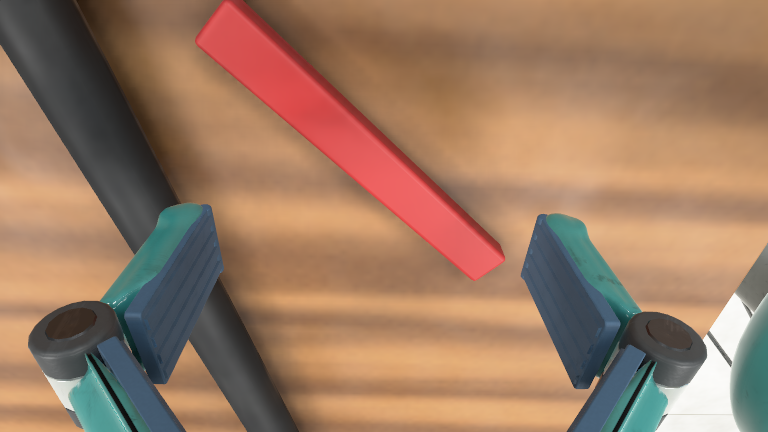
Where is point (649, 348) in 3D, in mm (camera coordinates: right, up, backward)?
(54, -27, -88)

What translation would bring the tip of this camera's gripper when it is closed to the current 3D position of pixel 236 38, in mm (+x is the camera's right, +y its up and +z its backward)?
(-42, 61, 5)

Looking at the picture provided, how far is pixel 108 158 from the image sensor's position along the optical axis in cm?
14.3

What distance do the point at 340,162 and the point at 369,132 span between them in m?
0.015

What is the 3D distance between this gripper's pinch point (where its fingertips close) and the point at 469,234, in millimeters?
53

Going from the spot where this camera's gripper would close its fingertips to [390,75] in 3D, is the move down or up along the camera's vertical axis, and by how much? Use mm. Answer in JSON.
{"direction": "up", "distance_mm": 56}

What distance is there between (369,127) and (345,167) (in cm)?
1.7

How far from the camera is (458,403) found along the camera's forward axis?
10.15 inches

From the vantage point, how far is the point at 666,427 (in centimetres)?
192.1

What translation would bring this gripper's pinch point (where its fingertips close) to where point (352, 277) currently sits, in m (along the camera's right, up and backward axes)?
(-0.012, -0.021, -0.065)

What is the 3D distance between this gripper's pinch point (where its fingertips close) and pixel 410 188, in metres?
0.033

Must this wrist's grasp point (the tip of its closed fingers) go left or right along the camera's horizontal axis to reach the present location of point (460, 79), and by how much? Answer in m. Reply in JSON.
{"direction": "right", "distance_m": 0.029}

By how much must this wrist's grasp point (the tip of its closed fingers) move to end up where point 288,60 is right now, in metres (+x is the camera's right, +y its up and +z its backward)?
(-0.027, 0.056, 0.001)

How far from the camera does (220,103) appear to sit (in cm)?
15.4

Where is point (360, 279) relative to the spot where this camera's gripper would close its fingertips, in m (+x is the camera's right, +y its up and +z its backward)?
(-0.008, -0.022, -0.066)

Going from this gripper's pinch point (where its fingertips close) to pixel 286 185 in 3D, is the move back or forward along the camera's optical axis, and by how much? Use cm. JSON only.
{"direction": "forward", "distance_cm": 3.7}

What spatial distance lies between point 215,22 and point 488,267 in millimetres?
135

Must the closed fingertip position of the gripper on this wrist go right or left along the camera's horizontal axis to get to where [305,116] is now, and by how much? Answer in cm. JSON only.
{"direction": "left", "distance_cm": 2.4}

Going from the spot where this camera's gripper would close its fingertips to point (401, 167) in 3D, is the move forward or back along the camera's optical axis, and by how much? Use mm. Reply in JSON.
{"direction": "forward", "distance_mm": 20}

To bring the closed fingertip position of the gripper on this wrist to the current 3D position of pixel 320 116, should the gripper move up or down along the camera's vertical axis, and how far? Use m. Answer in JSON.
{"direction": "up", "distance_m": 0.041}
